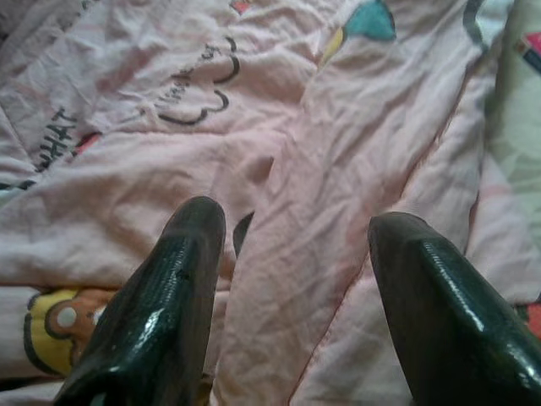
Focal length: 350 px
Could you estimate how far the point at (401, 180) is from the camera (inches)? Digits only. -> 7.2
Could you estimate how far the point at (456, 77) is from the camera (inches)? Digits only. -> 8.7
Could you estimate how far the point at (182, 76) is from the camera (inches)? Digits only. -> 11.3
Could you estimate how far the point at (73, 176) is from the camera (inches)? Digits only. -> 8.4
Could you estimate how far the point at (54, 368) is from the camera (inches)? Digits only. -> 6.6
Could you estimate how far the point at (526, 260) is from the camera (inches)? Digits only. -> 6.9
